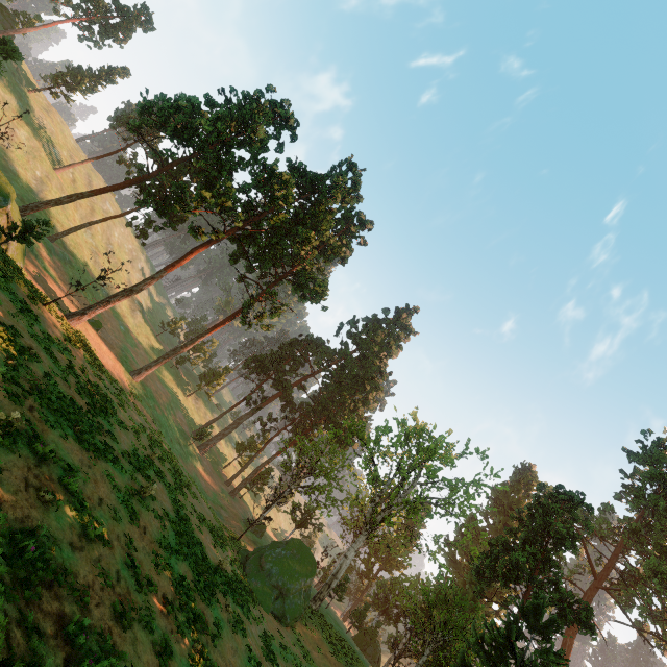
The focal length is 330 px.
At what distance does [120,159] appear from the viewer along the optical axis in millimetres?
54312

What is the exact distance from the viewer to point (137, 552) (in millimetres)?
12484

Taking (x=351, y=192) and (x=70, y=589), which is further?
(x=351, y=192)

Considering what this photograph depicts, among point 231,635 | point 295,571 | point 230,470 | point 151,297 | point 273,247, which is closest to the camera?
point 231,635

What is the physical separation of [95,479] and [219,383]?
160 feet

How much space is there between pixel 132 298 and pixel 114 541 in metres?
56.8

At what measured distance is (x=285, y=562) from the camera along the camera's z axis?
28.7m

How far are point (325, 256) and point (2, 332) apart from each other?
37.0 metres

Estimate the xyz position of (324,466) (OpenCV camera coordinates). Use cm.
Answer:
(-105, 1576, 3956)

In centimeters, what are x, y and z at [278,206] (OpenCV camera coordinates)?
(-577, -1335, 3516)

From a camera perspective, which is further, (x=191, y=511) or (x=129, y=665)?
(x=191, y=511)

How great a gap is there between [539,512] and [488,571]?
286 inches

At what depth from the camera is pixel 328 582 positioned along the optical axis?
31453 mm

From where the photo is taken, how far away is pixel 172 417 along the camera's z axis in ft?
139

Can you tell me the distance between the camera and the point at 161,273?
31828 millimetres

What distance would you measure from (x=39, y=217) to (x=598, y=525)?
269 ft

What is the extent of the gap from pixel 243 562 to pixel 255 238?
31654 millimetres

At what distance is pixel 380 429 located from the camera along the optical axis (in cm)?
3306

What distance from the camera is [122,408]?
80.0 ft

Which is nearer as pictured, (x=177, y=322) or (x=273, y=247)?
(x=273, y=247)

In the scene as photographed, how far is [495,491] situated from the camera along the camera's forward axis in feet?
200

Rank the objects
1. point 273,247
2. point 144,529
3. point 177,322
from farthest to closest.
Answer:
point 177,322 → point 273,247 → point 144,529

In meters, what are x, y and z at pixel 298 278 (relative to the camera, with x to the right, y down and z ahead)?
(-4.31, -6.75, 41.16)
